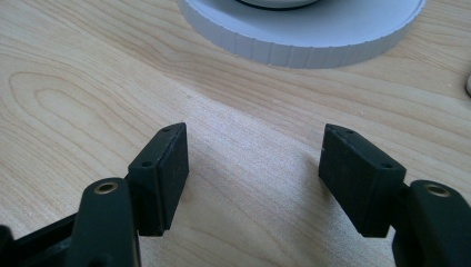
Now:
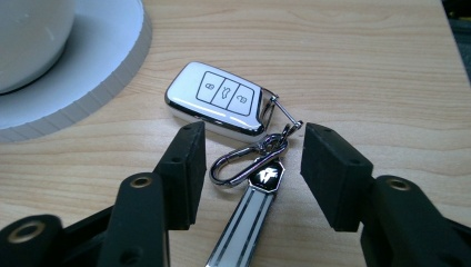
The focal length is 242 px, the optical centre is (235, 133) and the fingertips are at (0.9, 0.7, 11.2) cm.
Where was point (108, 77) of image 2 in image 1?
[388, 35]
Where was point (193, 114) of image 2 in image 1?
out of view
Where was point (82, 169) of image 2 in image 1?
[359, 121]
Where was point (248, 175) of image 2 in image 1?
out of view
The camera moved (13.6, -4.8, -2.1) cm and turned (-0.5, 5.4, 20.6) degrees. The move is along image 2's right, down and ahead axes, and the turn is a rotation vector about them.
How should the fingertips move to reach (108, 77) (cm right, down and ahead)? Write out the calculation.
In image 1: (388, 35)
Lens distortion: small
With the camera's turn undone = (388, 35) rotated by (0.5, -5.4, -20.6) degrees = (317, -5)
Parallax in x = 317 − 108 = 209 px
Pixels from centre = 317 − 235 = 82 px
Depth = (focal length × move right − pixels from centre × move ahead) ÷ parallax = (242 × 13.6 − 82 × (-2.1)) ÷ 209 = (3291.2 − (-172.2)) ÷ 209 = 3463.4 ÷ 209 = 16.6 cm
Right of the camera = (x − centre x) × depth ÷ focal length = (108 − 235) × 16.6 ÷ 242 = -8.7 cm
Down from the camera = (y − centre y) × depth ÷ focal length = (77 − 133) × 16.6 ÷ 242 = -3.8 cm
From the fingertips = (right, down, depth) − fingertips = (-8.7, -3.8, 16.6) − (0.9, 0.7, 11.2) = (-9.6, -4.5, 5.4) cm
If I closed now, would that point be between the fingertips? no
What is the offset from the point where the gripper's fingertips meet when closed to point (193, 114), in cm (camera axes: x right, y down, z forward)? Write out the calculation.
In image 1: out of view, so can't triangulate
Depth by eye ≈ 14.1 cm
Right of the camera = (x − centre x) × depth ÷ focal length = (193 − 235) × 14.1 ÷ 242 = -2.4 cm
Down from the camera = (y − centre y) × depth ÷ focal length = (114 − 133) × 14.1 ÷ 242 = -1.1 cm
From the fingertips = (right, down, depth) − fingertips = (-2.4, -1.1, 14.1) − (0.9, 0.7, 11.2) = (-3.3, -1.8, 2.9) cm
If I closed now, would that point be between the fingertips? no
